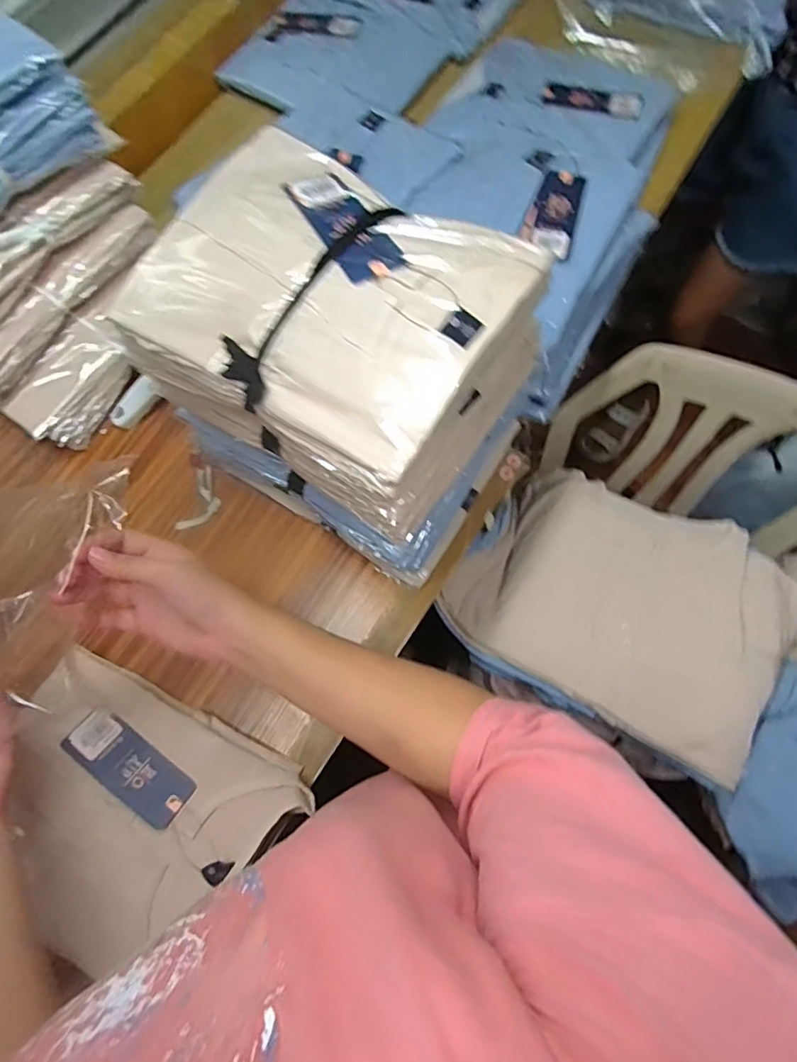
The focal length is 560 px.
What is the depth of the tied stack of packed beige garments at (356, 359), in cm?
43.6
